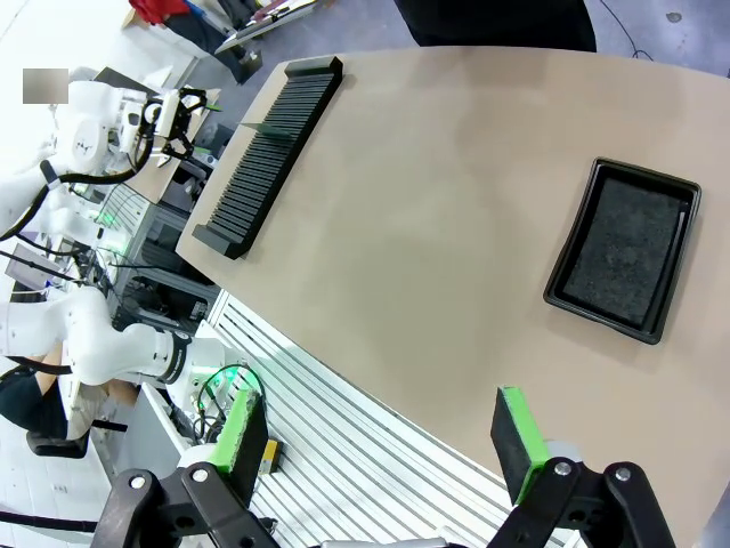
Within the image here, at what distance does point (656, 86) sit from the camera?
0.418 metres

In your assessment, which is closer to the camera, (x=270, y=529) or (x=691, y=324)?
(x=691, y=324)

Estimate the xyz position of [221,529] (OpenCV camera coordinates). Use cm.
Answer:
(-3.1, 5.4, 7.4)

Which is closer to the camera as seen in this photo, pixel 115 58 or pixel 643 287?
pixel 643 287

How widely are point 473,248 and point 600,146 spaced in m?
0.220

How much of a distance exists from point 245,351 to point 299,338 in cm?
36.1

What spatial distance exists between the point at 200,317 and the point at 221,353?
68.61 inches

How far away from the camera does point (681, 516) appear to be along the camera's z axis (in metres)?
0.275

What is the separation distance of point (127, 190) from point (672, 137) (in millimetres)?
2392

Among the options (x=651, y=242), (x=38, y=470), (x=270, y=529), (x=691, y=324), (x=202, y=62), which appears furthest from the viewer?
(x=202, y=62)

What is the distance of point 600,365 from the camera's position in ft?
1.262

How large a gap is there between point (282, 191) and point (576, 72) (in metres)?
0.586

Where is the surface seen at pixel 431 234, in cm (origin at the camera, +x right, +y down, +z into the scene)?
(9.1, -6.6, 56.8)

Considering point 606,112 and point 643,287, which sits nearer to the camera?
point 643,287

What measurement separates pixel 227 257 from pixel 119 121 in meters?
0.349

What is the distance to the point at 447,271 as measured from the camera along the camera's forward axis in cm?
53.4

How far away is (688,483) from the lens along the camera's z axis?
0.284m

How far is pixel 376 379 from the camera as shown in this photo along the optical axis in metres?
0.544

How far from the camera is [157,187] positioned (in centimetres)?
170.0

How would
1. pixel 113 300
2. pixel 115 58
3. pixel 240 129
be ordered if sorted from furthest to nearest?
pixel 115 58 > pixel 113 300 > pixel 240 129

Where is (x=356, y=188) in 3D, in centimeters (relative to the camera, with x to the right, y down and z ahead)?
(-1.7, -15.6, 68.2)

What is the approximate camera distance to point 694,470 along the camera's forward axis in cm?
28.5

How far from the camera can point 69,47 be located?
2.907 metres
